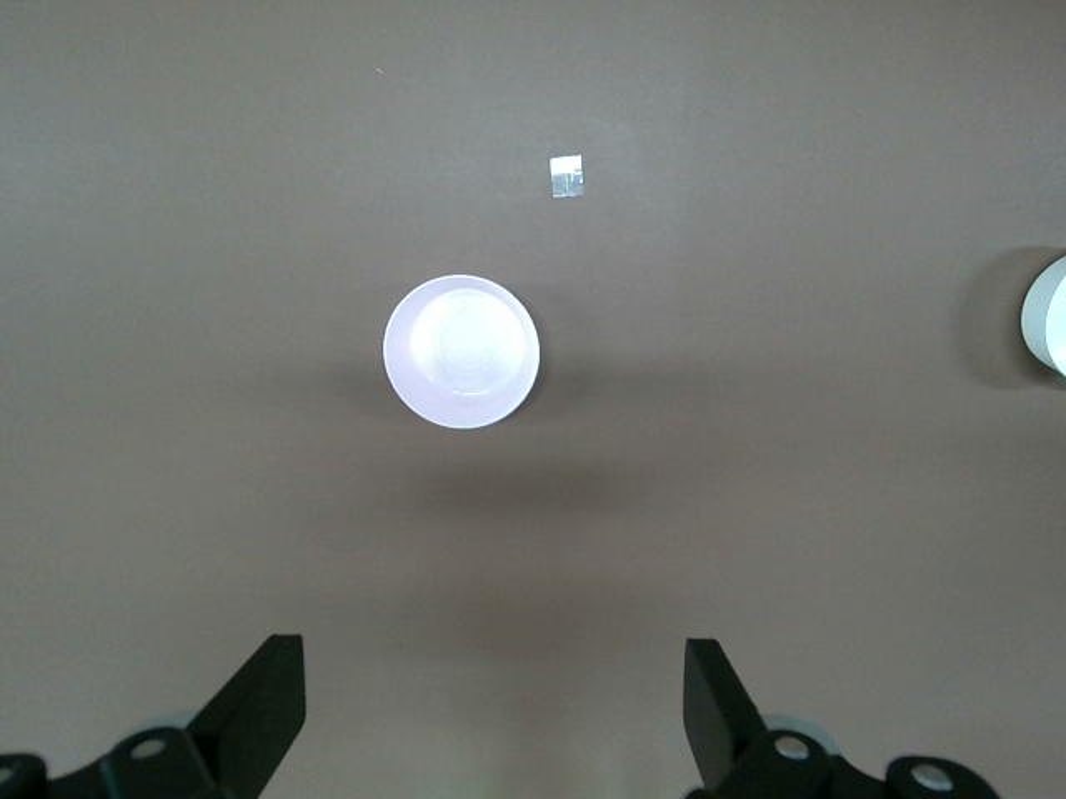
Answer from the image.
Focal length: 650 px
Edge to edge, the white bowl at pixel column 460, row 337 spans 12.1 centimeters.
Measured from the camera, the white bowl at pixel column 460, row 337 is 52.8 centimeters away.
